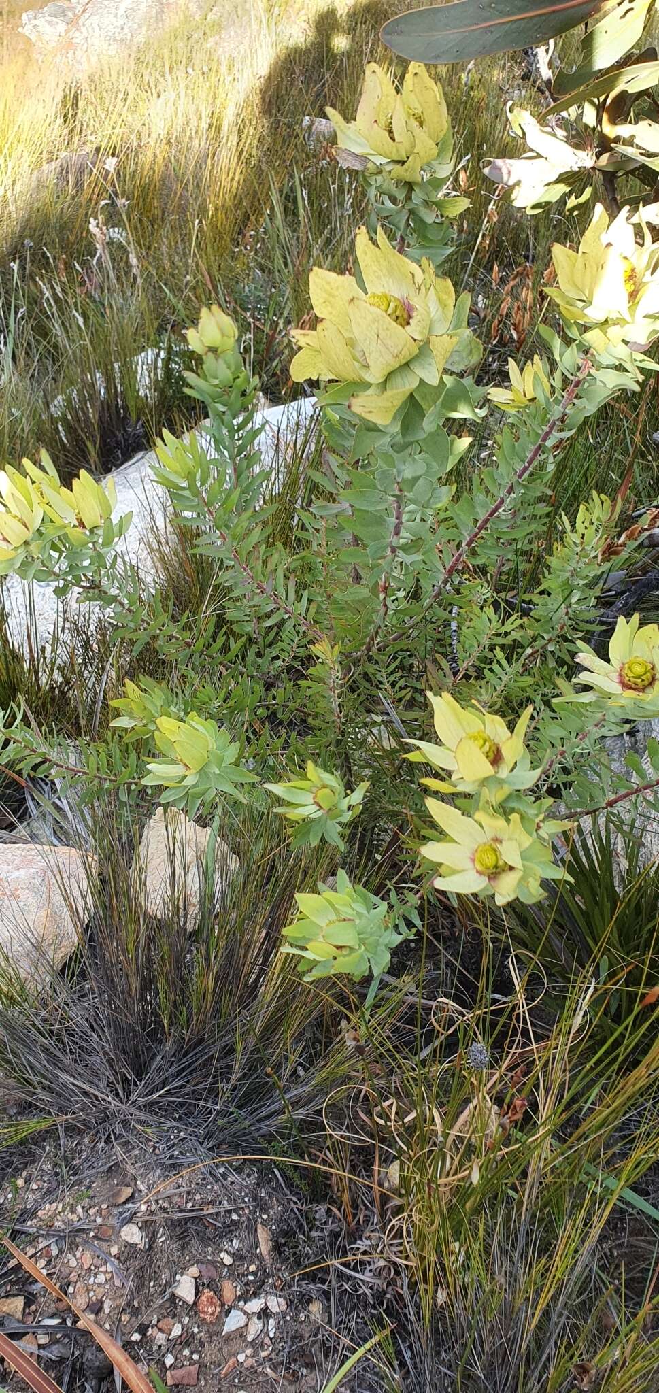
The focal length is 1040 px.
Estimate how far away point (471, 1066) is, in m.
0.734
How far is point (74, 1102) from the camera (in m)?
0.800
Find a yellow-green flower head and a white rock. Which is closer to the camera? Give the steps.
Yellow-green flower head: pixel (383, 329), depth ≈ 50.6 cm
White rock: pixel (179, 866), depth ≈ 92.3 cm
Depths: 50.6 < 92.3
Closer: yellow-green flower head
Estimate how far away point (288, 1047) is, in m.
0.796
